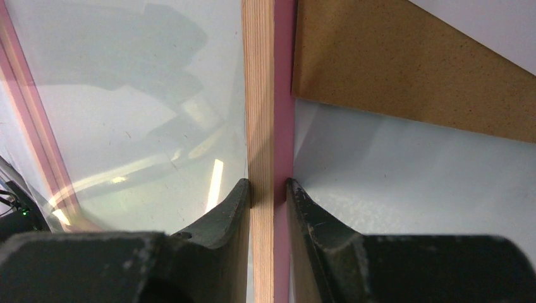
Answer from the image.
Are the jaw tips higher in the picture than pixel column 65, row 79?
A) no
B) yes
A) no
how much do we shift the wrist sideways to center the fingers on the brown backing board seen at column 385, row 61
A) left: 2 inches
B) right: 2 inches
B) right: 2 inches
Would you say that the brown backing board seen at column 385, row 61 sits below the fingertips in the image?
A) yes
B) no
B) no
